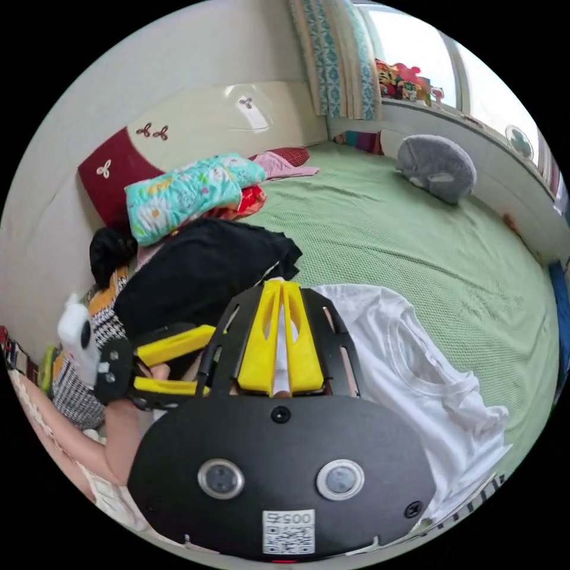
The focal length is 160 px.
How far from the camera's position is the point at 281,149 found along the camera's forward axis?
27.89 inches

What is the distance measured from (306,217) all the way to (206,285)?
35.8cm

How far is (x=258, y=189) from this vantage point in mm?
619

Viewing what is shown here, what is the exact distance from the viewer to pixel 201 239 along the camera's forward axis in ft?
0.949

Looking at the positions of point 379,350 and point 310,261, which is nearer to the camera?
point 379,350

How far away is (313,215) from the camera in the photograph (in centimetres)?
46.4

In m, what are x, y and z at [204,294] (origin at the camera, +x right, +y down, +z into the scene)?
(-0.132, 0.008, 0.244)

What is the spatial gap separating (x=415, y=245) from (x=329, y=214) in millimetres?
258

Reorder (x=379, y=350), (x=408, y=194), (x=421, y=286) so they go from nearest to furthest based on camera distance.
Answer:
(x=379, y=350) < (x=421, y=286) < (x=408, y=194)

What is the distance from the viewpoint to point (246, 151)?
69.1cm

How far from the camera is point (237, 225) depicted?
0.959 feet

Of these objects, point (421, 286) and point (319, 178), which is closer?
point (421, 286)

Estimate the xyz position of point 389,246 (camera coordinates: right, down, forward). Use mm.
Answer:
(247, -104, 345)

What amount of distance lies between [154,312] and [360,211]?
579mm

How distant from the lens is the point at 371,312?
0.255m

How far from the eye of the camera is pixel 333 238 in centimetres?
38.2

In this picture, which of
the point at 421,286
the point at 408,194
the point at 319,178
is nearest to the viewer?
the point at 421,286

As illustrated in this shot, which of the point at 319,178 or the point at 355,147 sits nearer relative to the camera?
the point at 319,178

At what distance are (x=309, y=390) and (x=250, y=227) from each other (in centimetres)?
28.6

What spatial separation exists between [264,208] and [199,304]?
43.9 cm

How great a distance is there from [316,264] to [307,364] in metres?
0.298

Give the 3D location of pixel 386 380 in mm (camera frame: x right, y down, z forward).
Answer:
(152, 139, 200)

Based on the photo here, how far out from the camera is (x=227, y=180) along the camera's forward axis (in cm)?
45.8
